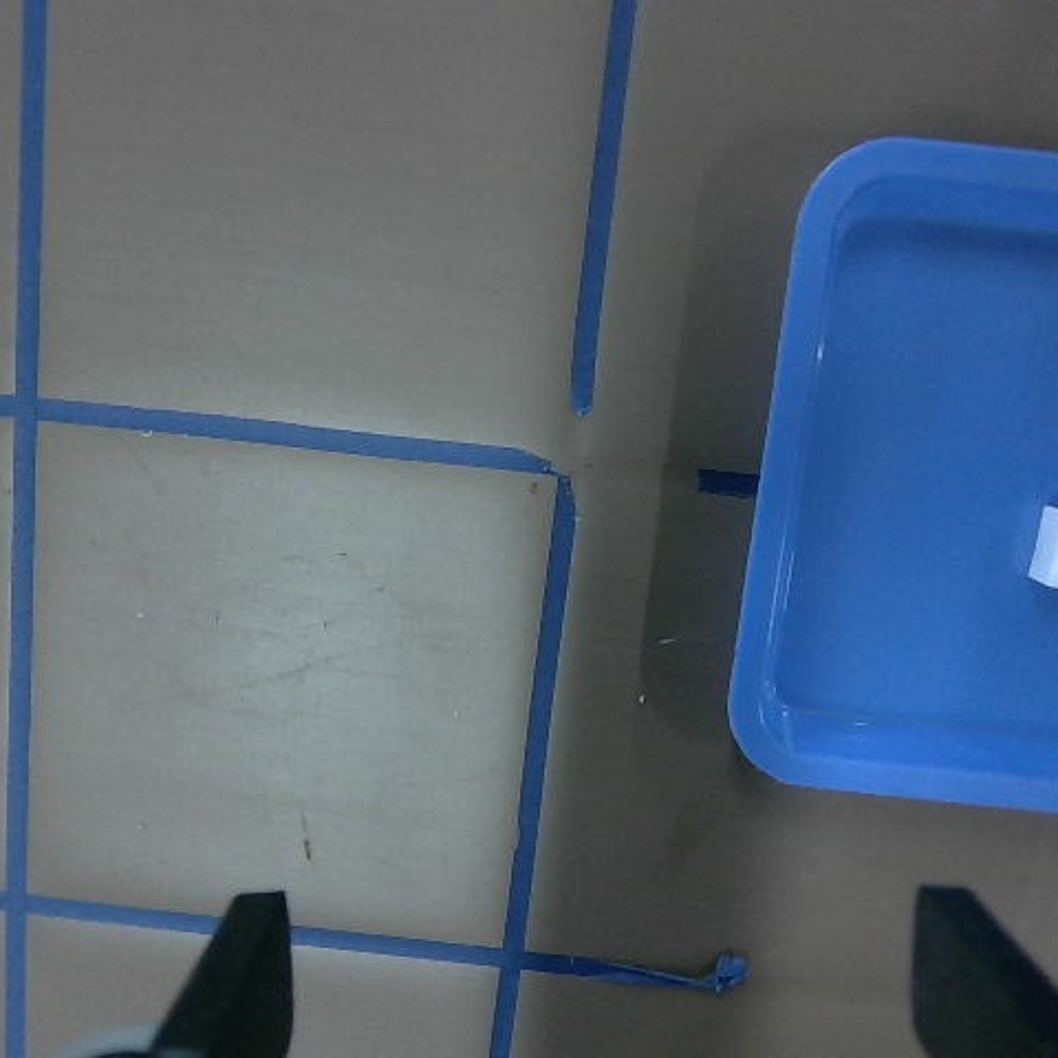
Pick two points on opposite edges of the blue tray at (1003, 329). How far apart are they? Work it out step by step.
Actual size ≈ 26.5 cm
Opposite edges: (974, 800), (1039, 153)
Apparent size = √((1039 − 974)² + (800 − 153)²) = 650 px
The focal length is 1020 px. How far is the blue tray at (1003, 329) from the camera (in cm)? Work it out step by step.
Distance from the camera = focal length × actual size / apparent size = 1020 × 26.5 / 650 = 41.6 cm
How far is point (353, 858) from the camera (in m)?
0.484
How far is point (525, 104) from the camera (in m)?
0.422
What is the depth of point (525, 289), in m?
0.436
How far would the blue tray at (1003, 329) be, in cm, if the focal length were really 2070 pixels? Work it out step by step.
Distance from the camera = focal length × actual size / apparent size = 2070 × 26.5 / 650 = 84.4 cm
